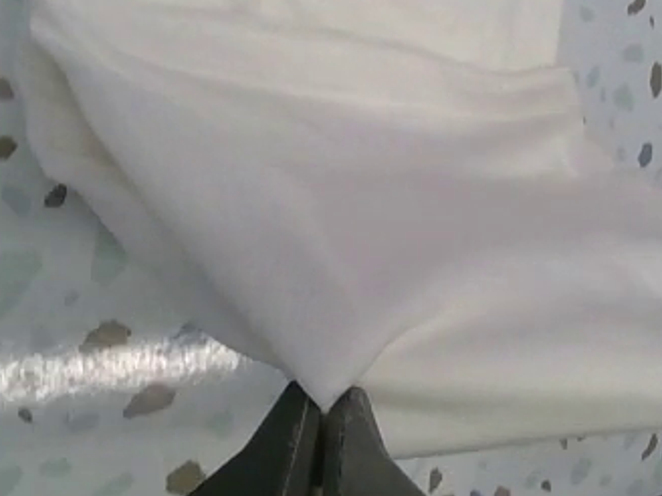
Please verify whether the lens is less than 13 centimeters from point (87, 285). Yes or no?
no

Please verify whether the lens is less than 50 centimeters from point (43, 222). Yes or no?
yes

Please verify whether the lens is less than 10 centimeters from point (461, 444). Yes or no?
no

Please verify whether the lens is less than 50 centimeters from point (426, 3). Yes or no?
yes

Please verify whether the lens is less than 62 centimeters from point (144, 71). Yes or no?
yes

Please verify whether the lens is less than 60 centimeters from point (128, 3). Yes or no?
yes

